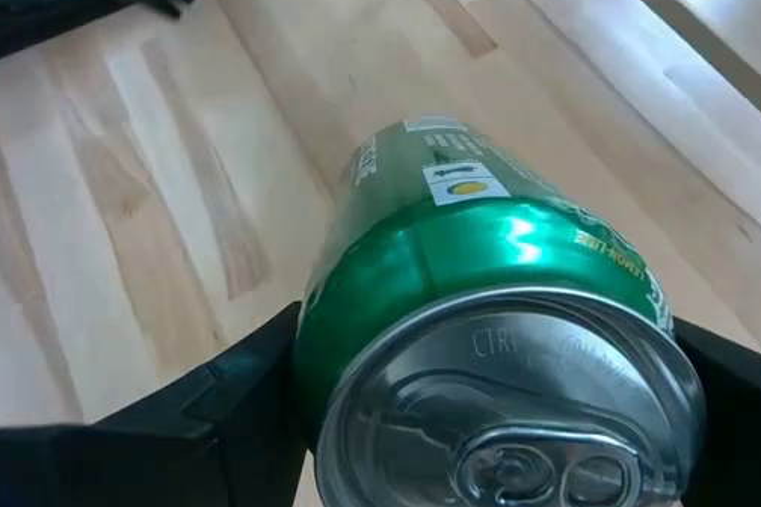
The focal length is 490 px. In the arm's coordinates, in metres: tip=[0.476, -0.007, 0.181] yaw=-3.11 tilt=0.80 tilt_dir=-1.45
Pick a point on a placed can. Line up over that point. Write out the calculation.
Placed can: pixel (497, 384)
Where the gripper would land: (489, 326)
Offset right in the picture: about 0.000 m
Offset up in the picture: about -0.019 m
Picture right, in the arm's axes = (cos(yaw), sin(yaw)) = (cos(-3.11), sin(-3.11)) = (-1.000, -0.032)
Picture up, in the arm's axes = (-sin(yaw), cos(yaw)) = (0.032, -1.000)
Move = offset right * picture right + offset up * picture up = 0.000 * (-1.000, -0.032) + (-0.019) * (0.032, -1.000) = (-0.001, 0.019) m
Target = tip + move = (0.476, -0.007) + (-0.001, 0.019) = (0.475, 0.012) m
Distance to move = sqrt((-0.001)^2 + 0.019^2) = 0.019 m
Lined up before the move (within 0.02 m)? 0.019 < 0.02, so yes
